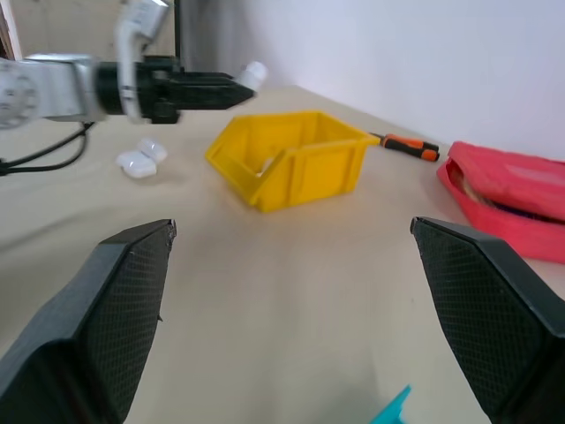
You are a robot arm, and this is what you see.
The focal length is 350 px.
Pixel <214, 195> is how far from the camera? A rough figure will do. Say it as you would aloud.
forty-four centimetres

Pixel <199, 174> is how far from the camera? A rough figure will do. Say it as you would aloud.
forty-nine centimetres

Pixel <31, 239> is how far from the camera? A rough figure will do. Say it as you would aloud.
thirty-three centimetres

Pixel <124, 236> is how far from the camera? A rough figure will do. Say it as you would aloud.
eight centimetres

Pixel <152, 299> is how far from the camera? A rough figure will do. Say it as you would aloud.
eight centimetres

Pixel <129, 370> is how far from the camera? A rough figure will do. Say it as you would aloud.
seven centimetres

Not the pixel distance, the real one: how far is pixel <110, 281> from pixel <124, 236>? A rough figure will do. Say it as you would aloud.
two centimetres

